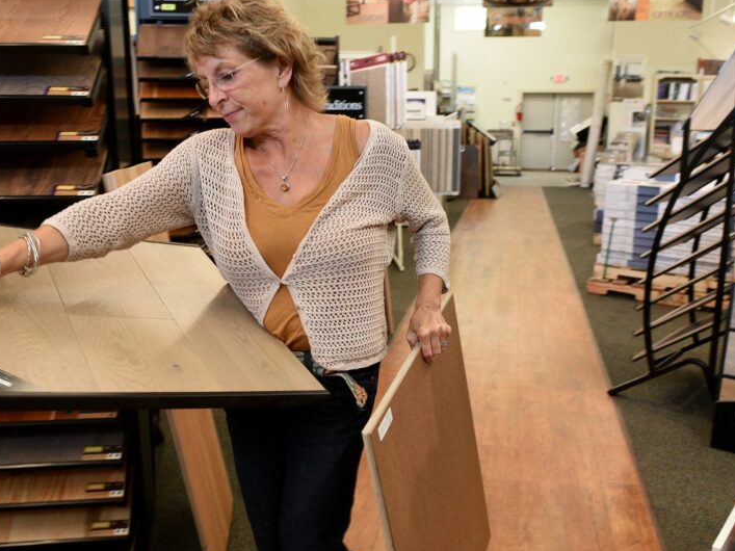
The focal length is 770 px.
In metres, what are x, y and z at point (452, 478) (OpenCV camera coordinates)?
(0.20, 0.48, 1.83)

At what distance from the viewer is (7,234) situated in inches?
62.4

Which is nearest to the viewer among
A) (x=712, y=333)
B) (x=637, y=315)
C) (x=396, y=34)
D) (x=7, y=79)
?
(x=7, y=79)

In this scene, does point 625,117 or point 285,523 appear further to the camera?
point 625,117

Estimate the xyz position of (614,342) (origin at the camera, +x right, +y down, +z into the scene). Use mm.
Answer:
(1559, 424, 4883)

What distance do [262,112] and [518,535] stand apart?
6.16 ft

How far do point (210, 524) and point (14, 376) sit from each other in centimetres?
150

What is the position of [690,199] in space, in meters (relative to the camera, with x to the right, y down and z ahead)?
(2.51, -0.59, 6.04)

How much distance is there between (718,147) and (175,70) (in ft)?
10.0

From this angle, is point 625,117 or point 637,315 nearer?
point 637,315

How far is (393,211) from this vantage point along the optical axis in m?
1.68

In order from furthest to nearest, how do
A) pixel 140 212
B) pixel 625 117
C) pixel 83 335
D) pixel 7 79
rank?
pixel 625 117 → pixel 7 79 → pixel 140 212 → pixel 83 335

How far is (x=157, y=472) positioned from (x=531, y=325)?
9.63 ft

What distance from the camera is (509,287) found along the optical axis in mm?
6344

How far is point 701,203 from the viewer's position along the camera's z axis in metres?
3.67

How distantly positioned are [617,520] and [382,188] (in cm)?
183

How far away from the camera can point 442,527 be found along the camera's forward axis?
66.6 inches

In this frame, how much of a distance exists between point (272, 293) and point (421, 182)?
45 cm

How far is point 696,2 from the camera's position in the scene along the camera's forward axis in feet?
34.8

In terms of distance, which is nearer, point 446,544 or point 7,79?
point 446,544

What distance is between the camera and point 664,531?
2.74 meters

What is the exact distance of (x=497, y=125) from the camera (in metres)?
18.8

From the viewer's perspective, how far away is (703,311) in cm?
552
